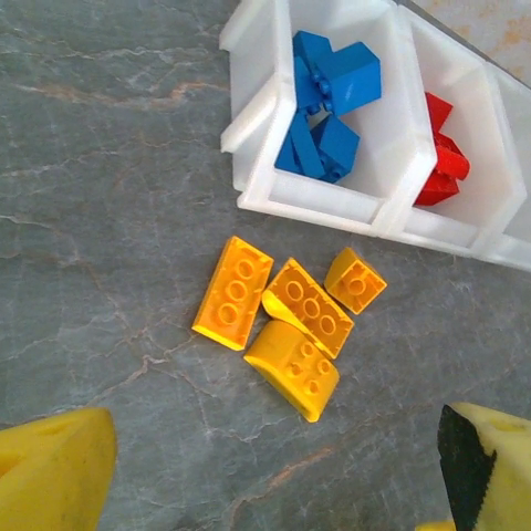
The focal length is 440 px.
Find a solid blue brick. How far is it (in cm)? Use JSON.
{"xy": [346, 74], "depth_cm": 30.4}
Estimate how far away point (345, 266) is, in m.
0.309
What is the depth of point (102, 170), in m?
0.252
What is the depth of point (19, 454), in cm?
7.1
